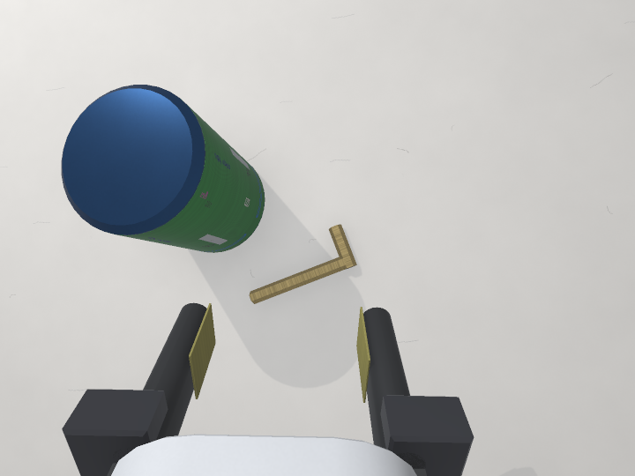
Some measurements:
Give me the depth of the spot at pixel (347, 266). Give it in cm.
Answer:
26.9 cm.
In this image, which is closer: the can @ (159, 173) or the hex key @ (311, 272)?
Answer:
The can.
How far into the scene is the spot at pixel (333, 321), counting from the camera in cm?
Answer:
27.4 cm.
What's the distance to the spot at pixel (42, 412) from the camera position in cm?
Answer:
29.7 cm.
Camera-to-spot at pixel (563, 164) range in cm?
Answer:
26.4 cm.
quick check: the spot at pixel (189, 29) or the spot at pixel (512, 405) closer to cam?
Answer:
The spot at pixel (512, 405).
